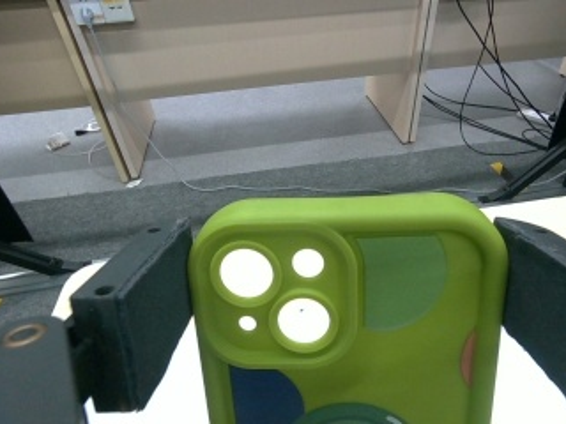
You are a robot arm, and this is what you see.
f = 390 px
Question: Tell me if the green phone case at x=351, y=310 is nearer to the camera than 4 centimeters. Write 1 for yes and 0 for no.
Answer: 0

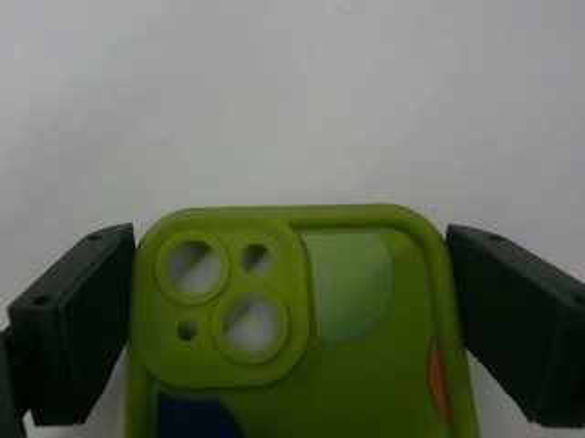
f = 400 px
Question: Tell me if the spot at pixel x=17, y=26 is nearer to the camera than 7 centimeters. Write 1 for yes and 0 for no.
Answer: 0

